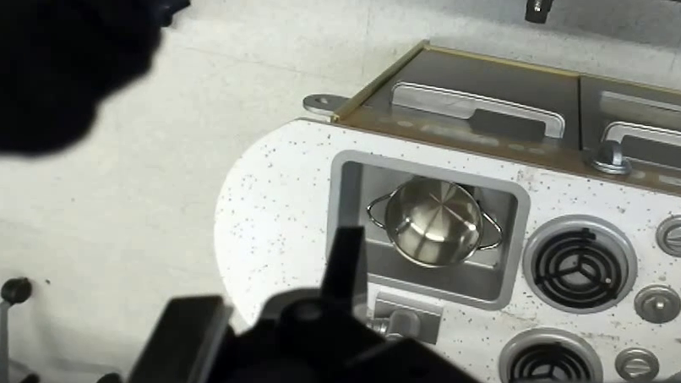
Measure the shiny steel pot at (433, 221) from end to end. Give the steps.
Physical span ≈ 13.3 cm
Edges: (403, 183), (464, 260)
Span in the image = √((464 - 403)² + (260 - 183)²) = 98 px
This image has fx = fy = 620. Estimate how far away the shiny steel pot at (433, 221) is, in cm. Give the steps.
Depth = focal length · physical span / span in the image = 620 · 13.3 / 98 = 84.1 cm
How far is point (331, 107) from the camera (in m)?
0.890
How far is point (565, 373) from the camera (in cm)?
82.9
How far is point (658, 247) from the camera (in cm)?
73.1
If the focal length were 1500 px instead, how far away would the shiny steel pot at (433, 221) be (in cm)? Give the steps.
Depth = focal length · physical span / span in the image = 1500 · 13.3 / 98 = 203.6 cm
